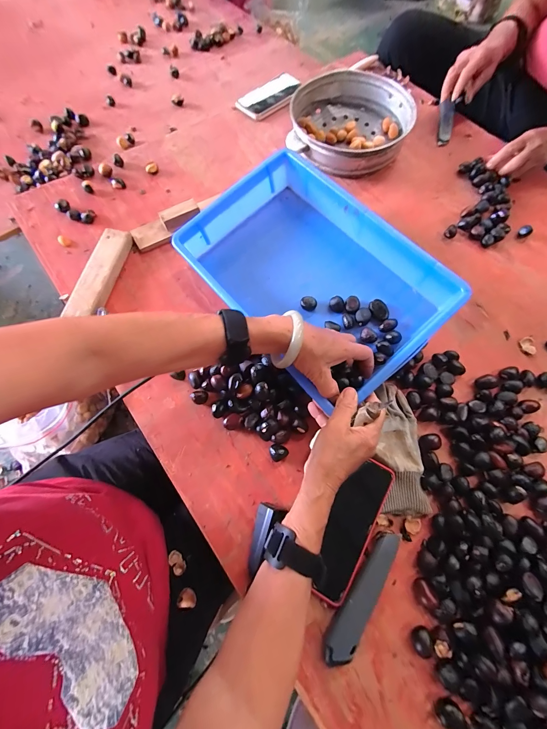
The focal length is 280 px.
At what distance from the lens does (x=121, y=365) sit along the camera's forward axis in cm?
25.0

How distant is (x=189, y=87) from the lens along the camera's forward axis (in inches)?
30.10

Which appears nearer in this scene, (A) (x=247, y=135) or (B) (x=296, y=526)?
(B) (x=296, y=526)

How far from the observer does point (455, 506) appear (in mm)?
354

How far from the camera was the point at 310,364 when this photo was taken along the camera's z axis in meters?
0.322

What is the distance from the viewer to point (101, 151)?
2.166ft

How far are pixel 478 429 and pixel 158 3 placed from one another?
1.523m

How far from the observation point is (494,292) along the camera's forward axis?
484mm

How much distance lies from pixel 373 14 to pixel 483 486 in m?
2.683

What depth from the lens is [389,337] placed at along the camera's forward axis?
408 millimetres

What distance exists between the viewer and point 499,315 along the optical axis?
46.8 centimetres

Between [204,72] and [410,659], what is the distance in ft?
4.223

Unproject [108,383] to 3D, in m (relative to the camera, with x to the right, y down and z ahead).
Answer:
(-0.152, 0.018, 0.262)

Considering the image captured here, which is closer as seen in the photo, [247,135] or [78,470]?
[78,470]

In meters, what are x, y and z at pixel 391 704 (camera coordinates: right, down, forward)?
(0.125, 0.360, 0.302)

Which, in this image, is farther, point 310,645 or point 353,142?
point 353,142

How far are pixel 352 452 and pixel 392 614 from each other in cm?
20.1

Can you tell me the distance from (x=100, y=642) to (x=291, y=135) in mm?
764

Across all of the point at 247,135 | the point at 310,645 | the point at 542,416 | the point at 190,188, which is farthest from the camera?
the point at 247,135

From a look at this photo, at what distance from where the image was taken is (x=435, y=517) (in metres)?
0.357

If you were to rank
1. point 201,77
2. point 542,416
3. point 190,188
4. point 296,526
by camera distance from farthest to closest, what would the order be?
point 201,77
point 190,188
point 542,416
point 296,526

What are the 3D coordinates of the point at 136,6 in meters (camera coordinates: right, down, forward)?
(-0.447, -1.169, 0.930)

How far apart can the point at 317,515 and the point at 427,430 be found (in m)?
0.218
